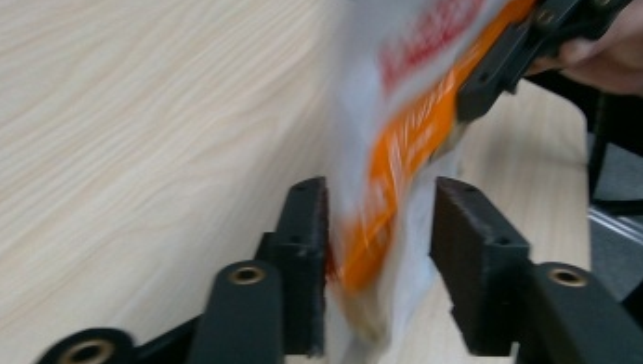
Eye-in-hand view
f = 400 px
> Which of these two is further from the camera: the point at <39, 233>, the point at <222, 145>? Reply in plain English.
Between the point at <39, 233> and the point at <222, 145>, the greater distance from the camera belongs to the point at <222, 145>.
> Which of these two is further from the camera: the point at <190, 69>, the point at <458, 285>? Reply in plain English.
Between the point at <190, 69> and the point at <458, 285>, the greater distance from the camera belongs to the point at <190, 69>.
> Which of these two is further from the camera: the point at <314, 38>, the point at <112, 311>? Reply in plain English.
Between the point at <314, 38> and the point at <112, 311>, the greater distance from the camera belongs to the point at <314, 38>.
> How far does the point at <118, 249> sit from the point at <458, 285>? No need to be exact. Reply in plain English.
The point at <118, 249> lies at a distance from the point at <458, 285> of about 17 centimetres.
> depth from camera for the point at <118, 249>
No need to be exact. Reply in plain English.
From where the picture was taken, the point at <118, 249> is about 20 centimetres away.
> Distance of the point at <112, 311> relative to the point at <39, 233>? No need to be exact. Reply in plain English.
The actual distance between the point at <39, 233> and the point at <112, 311> is close to 5 centimetres.
